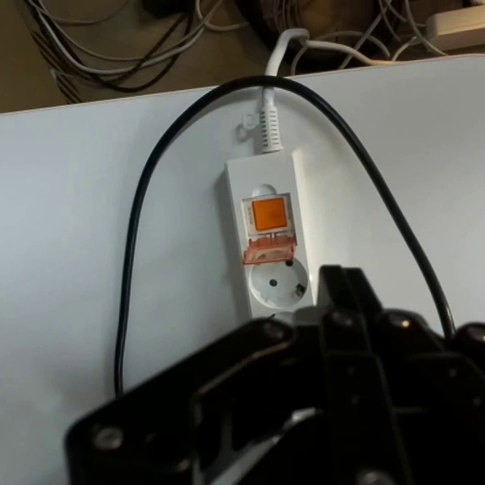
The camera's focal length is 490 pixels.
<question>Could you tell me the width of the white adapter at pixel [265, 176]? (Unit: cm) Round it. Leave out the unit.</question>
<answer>4</answer>
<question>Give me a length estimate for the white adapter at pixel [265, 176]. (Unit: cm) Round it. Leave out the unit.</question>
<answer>11</answer>
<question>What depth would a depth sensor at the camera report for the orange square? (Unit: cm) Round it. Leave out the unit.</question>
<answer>32</answer>
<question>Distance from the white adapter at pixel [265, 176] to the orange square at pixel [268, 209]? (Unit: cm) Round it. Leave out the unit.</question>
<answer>2</answer>
